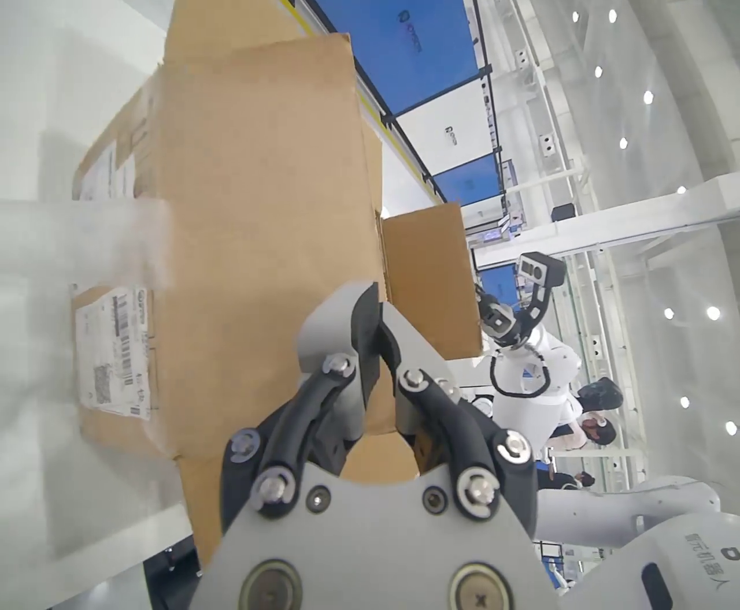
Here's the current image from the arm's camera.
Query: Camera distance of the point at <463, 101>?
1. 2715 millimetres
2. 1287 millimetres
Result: 1
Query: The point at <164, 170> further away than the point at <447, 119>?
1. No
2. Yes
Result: 1
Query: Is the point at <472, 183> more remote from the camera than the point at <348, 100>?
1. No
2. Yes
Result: 2
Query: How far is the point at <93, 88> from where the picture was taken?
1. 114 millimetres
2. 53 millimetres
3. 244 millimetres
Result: 3
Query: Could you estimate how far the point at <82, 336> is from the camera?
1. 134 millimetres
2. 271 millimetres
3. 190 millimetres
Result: 3
